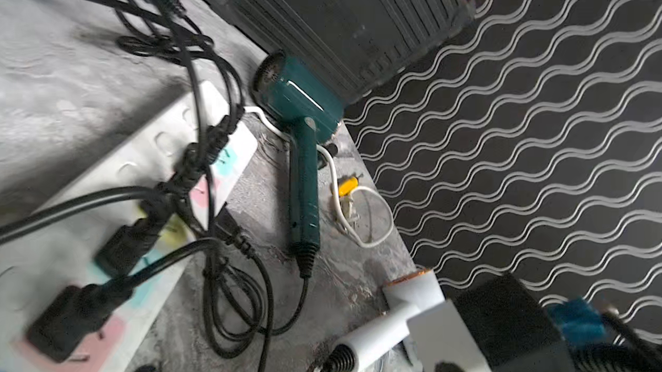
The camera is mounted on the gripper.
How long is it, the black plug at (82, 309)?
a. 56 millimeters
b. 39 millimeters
b. 39 millimeters
